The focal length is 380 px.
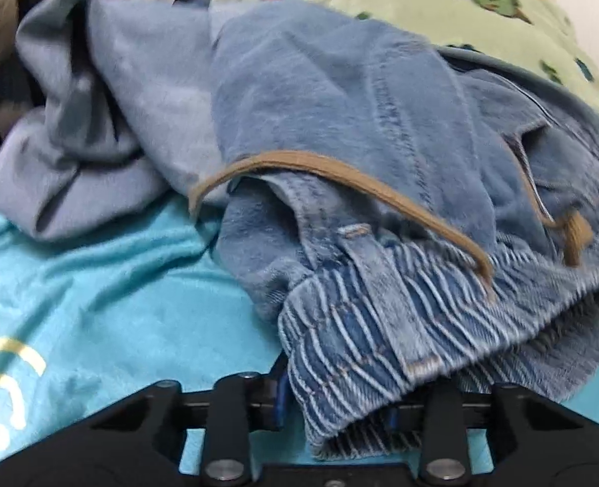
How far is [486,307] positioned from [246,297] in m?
0.124

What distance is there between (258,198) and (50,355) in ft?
0.394

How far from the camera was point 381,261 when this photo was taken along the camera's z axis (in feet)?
0.363

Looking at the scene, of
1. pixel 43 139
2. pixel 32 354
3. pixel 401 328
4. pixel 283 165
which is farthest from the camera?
pixel 43 139

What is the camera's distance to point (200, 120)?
0.195 meters

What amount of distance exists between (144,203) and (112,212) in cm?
2.1

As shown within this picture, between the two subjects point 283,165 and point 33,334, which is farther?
point 33,334

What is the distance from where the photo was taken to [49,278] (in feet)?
0.575

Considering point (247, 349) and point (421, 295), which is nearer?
point (421, 295)

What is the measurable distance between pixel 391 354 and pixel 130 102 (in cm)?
18.5

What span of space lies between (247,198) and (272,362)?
0.080m

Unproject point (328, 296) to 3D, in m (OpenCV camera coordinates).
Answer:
(0.009, 0.016, 0.110)

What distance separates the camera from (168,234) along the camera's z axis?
20.2 cm

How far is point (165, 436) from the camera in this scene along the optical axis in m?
0.074

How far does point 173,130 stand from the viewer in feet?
0.626

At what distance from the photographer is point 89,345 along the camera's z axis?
0.494 feet

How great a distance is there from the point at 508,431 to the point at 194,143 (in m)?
0.189

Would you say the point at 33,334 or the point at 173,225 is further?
the point at 173,225

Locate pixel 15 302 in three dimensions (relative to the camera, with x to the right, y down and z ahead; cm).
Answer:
(-15.8, 2.8, 16.1)

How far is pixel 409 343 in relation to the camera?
0.313 ft

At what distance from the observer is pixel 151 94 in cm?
18.8

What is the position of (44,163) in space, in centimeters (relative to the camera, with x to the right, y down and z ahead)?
(-14.9, -4.8, 17.7)

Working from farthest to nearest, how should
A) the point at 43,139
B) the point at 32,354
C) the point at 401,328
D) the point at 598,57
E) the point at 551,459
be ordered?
the point at 598,57, the point at 43,139, the point at 32,354, the point at 401,328, the point at 551,459
